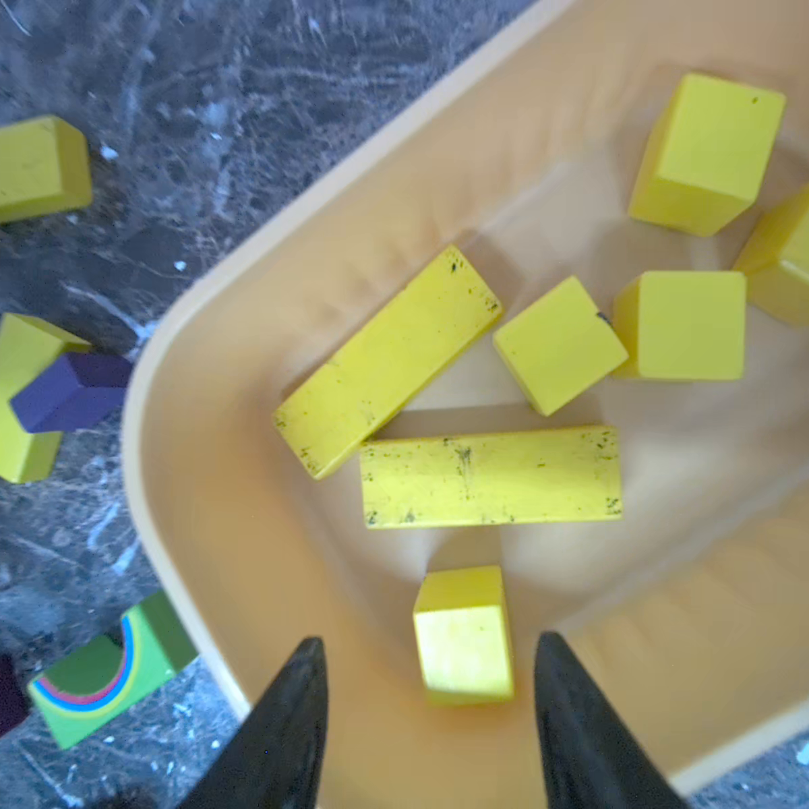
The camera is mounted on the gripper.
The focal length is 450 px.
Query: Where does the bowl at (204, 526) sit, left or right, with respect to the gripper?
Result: left
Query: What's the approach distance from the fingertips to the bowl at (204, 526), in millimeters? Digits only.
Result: 43
